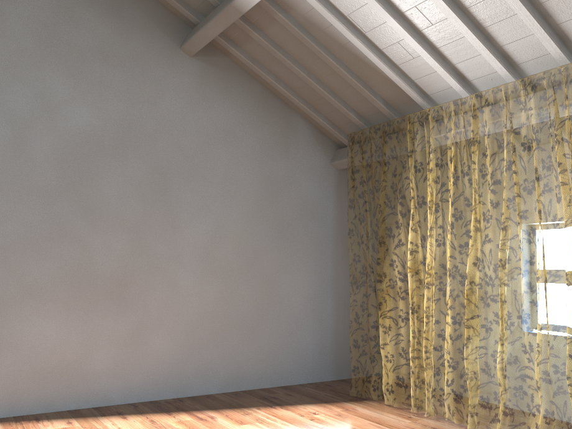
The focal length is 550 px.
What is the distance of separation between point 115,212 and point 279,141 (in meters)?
1.86

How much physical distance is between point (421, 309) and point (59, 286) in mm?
19003

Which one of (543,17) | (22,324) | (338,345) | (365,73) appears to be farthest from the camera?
(338,345)

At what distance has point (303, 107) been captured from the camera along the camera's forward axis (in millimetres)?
5676

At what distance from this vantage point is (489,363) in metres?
12.4

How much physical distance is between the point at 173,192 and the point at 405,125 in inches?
403

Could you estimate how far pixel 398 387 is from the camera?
1435cm

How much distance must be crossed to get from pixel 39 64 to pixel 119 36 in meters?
0.75

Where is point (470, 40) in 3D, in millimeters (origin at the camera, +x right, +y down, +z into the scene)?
(1316, -1245, 3922)

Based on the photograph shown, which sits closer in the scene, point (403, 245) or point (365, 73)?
point (365, 73)

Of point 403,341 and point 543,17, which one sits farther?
point 403,341

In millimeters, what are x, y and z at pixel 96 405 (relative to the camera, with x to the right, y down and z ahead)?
(-1582, 1598, 4628)

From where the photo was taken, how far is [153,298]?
16.3ft

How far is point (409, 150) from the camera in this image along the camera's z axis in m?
23.0

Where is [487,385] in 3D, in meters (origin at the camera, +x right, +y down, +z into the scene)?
(4.58, 3.89, 12.42)

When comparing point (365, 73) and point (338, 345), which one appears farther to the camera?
point (338, 345)

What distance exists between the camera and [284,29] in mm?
4801

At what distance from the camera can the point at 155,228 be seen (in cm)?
501

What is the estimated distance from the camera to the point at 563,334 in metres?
11.2

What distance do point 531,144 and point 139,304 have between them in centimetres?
877

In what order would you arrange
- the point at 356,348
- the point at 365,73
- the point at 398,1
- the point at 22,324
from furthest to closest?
the point at 356,348, the point at 365,73, the point at 22,324, the point at 398,1

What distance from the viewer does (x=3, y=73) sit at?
14.6ft

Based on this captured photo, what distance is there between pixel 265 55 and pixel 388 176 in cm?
1095
